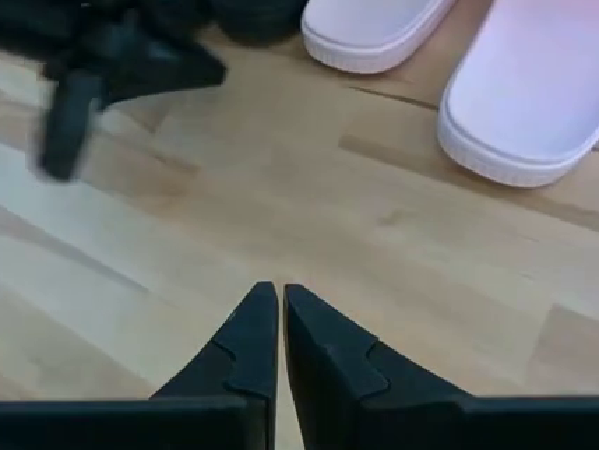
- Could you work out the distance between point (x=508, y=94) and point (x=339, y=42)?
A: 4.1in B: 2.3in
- A
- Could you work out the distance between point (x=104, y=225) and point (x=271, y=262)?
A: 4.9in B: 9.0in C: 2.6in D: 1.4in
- A
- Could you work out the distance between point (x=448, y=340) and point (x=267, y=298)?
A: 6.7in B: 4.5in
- A
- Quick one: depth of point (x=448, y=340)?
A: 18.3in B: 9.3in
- B
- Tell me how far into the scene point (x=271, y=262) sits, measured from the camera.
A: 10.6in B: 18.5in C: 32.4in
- A
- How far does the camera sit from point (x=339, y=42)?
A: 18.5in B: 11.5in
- B
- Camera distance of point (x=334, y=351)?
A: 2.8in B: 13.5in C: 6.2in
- A
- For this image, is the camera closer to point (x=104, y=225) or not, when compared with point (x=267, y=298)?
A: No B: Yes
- A
